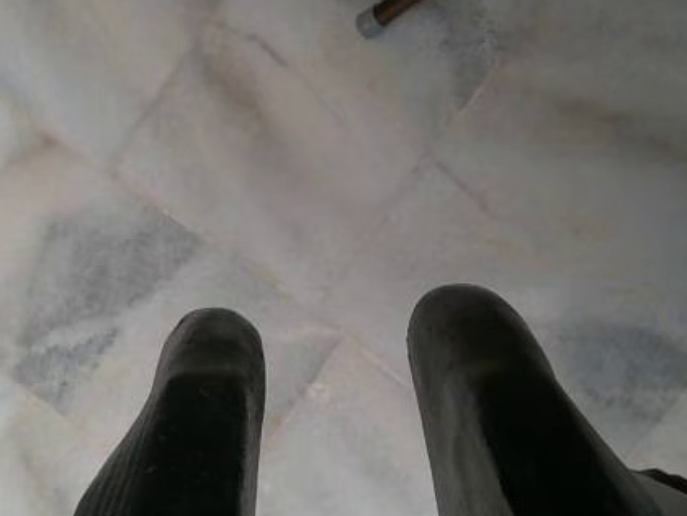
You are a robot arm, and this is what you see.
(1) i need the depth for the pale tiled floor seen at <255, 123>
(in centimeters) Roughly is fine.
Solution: 68 cm
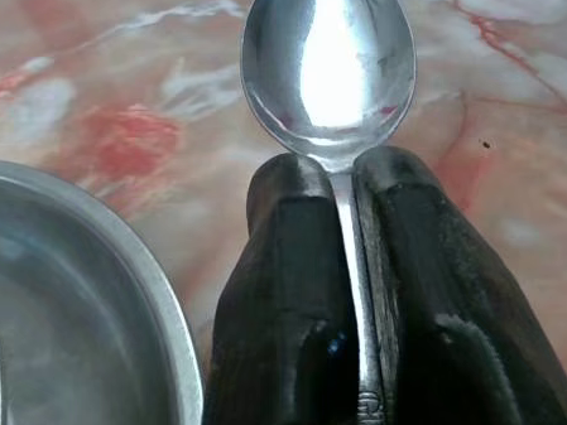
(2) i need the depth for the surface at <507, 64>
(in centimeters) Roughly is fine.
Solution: 22 cm
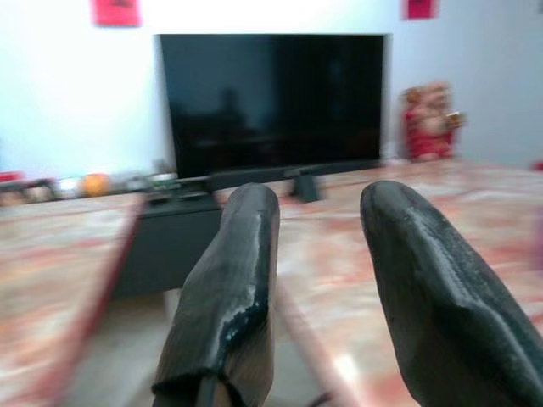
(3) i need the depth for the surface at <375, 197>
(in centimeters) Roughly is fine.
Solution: 9 cm
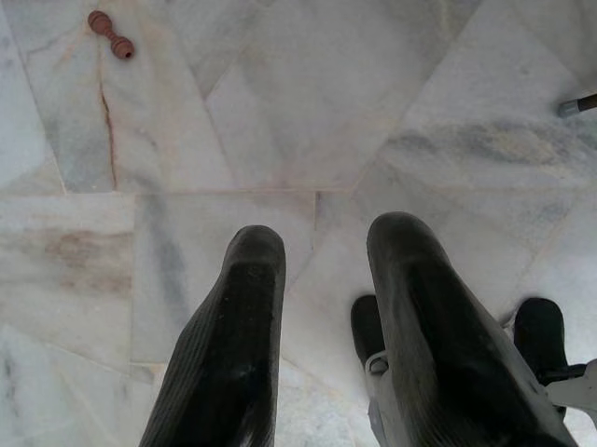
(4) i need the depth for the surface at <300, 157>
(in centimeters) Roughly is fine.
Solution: 67 cm
